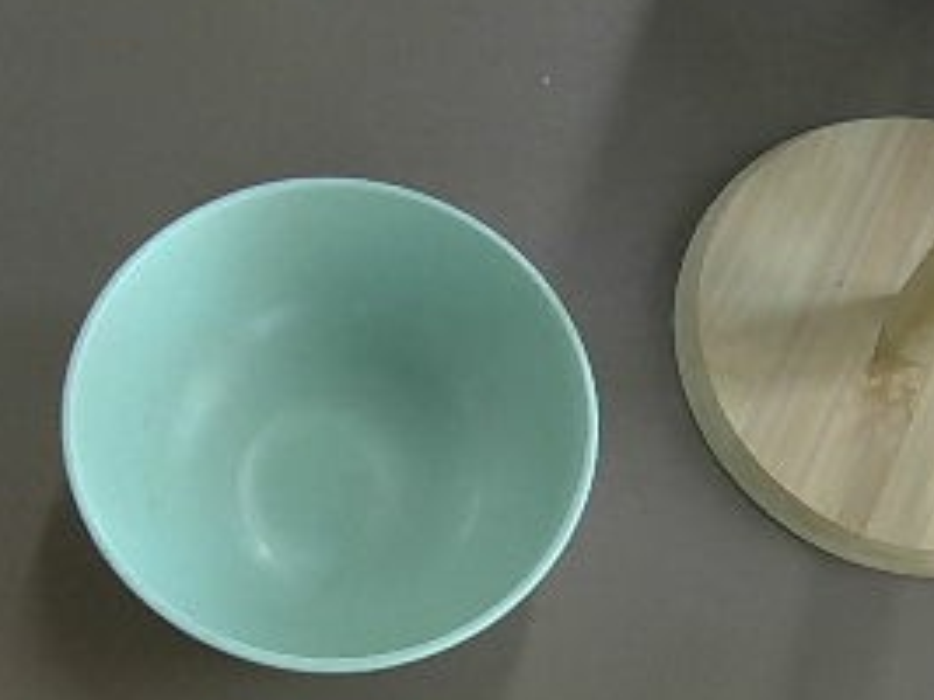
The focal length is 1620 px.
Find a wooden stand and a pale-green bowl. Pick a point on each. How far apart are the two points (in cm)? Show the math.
Wooden stand: at (914, 348), depth ≈ 47.8 cm
Pale-green bowl: at (330, 404), depth ≈ 46.0 cm
Gap across the image ≈ 17.1 cm
Depth gap = 47.8 - 46.0 = 1.8 cm
Straight-line distance = √(gap across the image² + depth gap²) = √(17.1² + 1.8²) = 17.2 cm
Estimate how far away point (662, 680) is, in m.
0.461
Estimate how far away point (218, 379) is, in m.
0.447
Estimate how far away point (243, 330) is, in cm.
44.6
